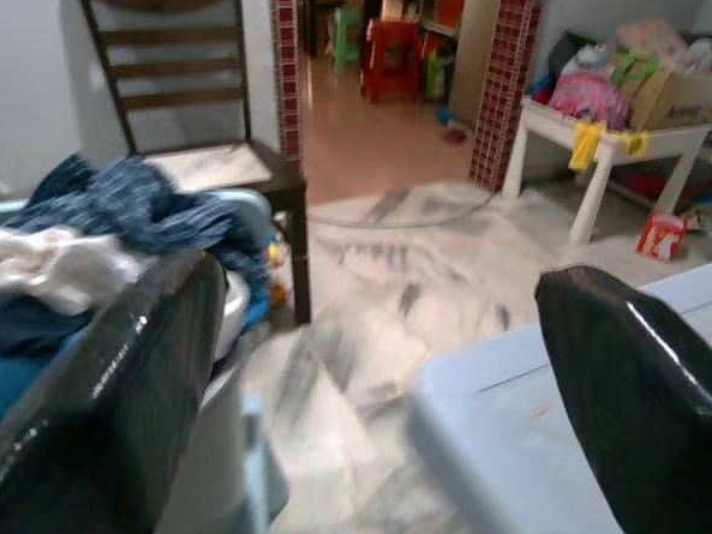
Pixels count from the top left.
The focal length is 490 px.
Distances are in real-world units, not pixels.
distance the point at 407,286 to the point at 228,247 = 1.105 meters
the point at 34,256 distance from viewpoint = 0.433 meters
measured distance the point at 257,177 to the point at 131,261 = 0.760 meters
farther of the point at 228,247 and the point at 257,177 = The point at 257,177
